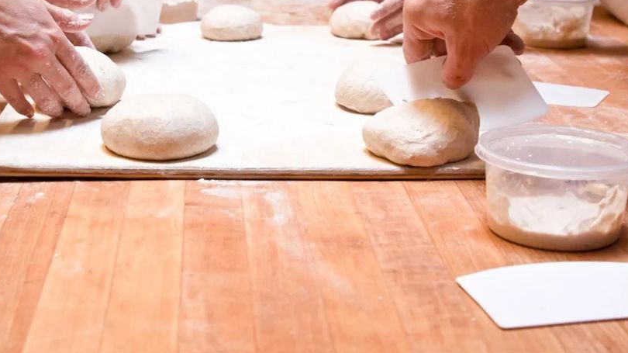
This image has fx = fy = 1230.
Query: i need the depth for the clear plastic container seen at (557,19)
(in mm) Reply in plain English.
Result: The distance between the lens and the clear plastic container seen at (557,19) is 1504 millimeters.
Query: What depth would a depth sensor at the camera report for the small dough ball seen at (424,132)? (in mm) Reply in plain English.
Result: Along the camera's viewing axis, the small dough ball seen at (424,132) is 1108 millimeters out.
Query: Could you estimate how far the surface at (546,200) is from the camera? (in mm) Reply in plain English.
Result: The z-distance from the camera to the surface at (546,200) is 987 millimeters.
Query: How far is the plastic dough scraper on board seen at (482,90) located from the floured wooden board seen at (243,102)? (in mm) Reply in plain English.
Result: The segment joining the plastic dough scraper on board seen at (482,90) and the floured wooden board seen at (243,102) has a length of 255 millimeters.
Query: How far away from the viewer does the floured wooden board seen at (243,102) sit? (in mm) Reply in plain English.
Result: The range from the camera to the floured wooden board seen at (243,102) is 1285 millimeters.
